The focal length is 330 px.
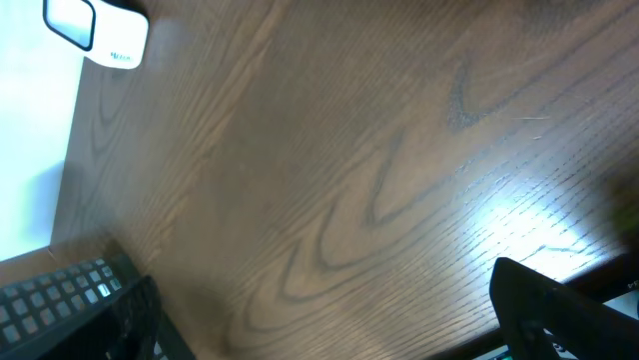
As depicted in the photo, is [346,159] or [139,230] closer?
[346,159]

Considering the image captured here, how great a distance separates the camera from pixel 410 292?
0.349 meters

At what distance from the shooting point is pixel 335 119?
13.73 inches

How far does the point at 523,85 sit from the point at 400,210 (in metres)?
0.154

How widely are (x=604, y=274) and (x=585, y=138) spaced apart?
11.0 cm

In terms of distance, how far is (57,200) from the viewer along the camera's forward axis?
0.831 metres

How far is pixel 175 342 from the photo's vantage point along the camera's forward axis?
0.634m

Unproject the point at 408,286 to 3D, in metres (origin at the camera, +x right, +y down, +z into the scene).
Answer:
(0.100, 0.117, 0.349)

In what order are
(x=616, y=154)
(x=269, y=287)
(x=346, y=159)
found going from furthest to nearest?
(x=269, y=287) > (x=346, y=159) > (x=616, y=154)

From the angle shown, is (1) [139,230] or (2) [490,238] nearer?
(2) [490,238]

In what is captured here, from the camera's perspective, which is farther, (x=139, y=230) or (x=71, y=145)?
(x=71, y=145)

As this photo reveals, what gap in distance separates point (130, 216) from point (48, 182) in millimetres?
312

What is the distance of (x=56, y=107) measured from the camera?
0.633 metres

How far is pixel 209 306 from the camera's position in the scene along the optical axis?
565mm

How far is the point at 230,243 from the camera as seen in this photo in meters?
0.493

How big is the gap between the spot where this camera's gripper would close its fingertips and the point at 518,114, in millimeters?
247

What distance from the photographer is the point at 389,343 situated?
1.247 ft

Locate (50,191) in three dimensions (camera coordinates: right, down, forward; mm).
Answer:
(-661, 32, 796)

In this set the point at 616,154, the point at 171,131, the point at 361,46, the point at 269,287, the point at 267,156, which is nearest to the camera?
the point at 616,154

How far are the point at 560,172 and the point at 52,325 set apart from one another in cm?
72.7

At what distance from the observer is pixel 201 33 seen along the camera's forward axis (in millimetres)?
423

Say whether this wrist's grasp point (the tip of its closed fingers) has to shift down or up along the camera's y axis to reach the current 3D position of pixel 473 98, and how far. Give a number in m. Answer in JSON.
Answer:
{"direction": "up", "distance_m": 0.103}

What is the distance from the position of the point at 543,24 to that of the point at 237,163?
1.175 ft

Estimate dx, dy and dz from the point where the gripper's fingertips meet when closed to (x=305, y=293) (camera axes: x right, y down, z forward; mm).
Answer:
(-15, 120, 340)

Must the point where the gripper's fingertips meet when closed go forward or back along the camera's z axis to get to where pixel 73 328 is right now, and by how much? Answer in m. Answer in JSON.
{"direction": "back", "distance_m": 0.029}

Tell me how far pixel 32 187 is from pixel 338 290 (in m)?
0.783

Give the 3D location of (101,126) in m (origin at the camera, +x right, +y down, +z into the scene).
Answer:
(-0.413, -0.100, 0.617)
